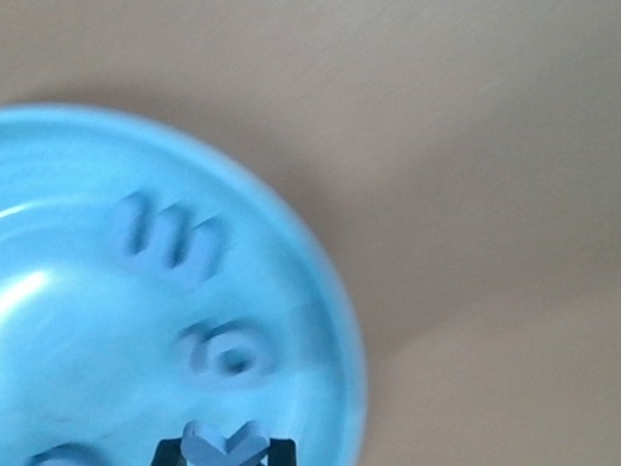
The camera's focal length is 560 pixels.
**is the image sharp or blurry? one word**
Blurry

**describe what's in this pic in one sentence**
A wrist or gripper camera view of a blue plate with blue letter-like pieces on it, sitting on a plain tan surface, with dark gripper tips at the bottom edge holding another blue piece.

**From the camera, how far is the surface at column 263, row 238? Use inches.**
~7.3 inches

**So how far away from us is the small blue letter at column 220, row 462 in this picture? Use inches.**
~5.8 inches

